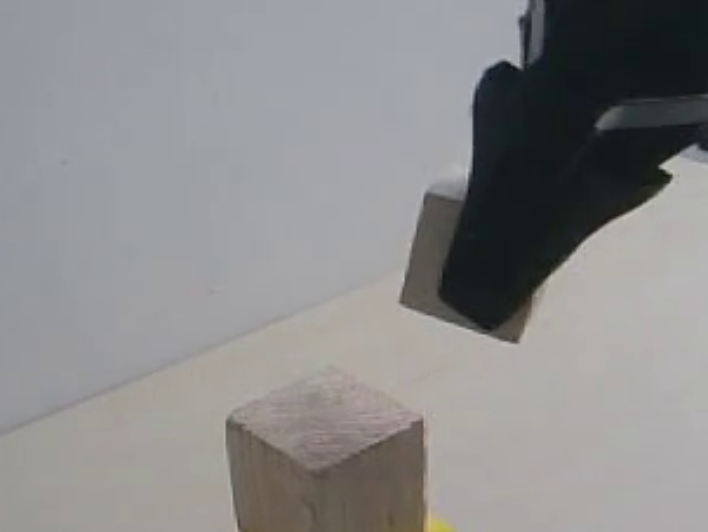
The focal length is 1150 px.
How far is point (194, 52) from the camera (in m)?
0.746
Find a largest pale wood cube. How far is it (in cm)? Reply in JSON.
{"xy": [323, 453], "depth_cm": 37.1}
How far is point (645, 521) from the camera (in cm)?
63.9
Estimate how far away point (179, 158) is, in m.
0.767
